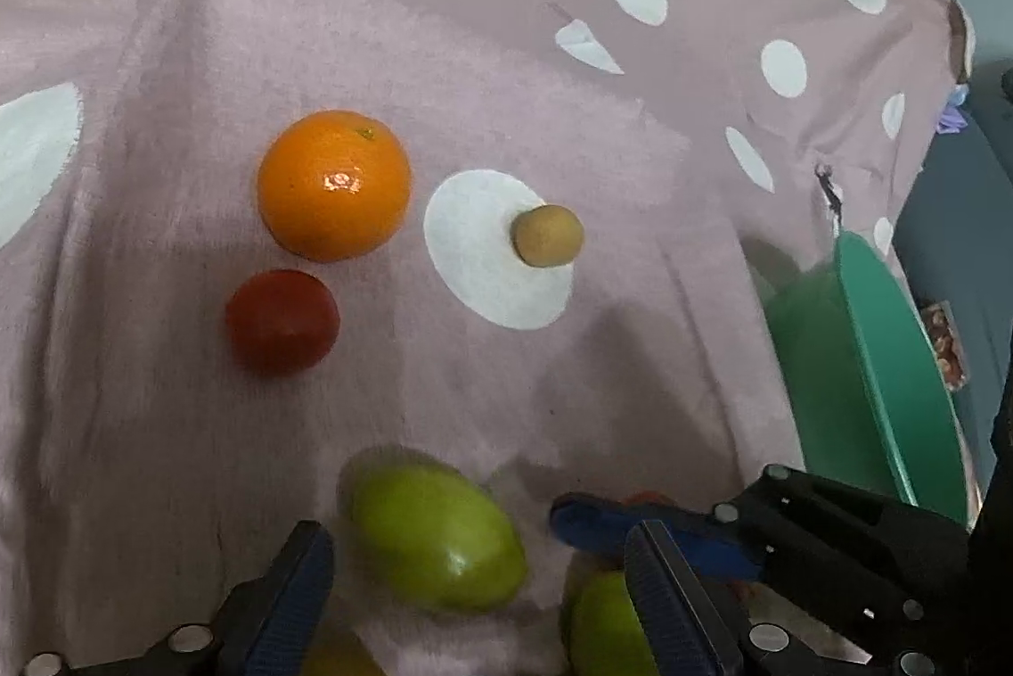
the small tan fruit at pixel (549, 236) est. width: 2.8 cm
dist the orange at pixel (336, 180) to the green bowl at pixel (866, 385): 21.5 cm
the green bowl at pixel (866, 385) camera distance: 19.0 cm
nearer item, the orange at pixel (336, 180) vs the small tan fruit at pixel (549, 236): The orange
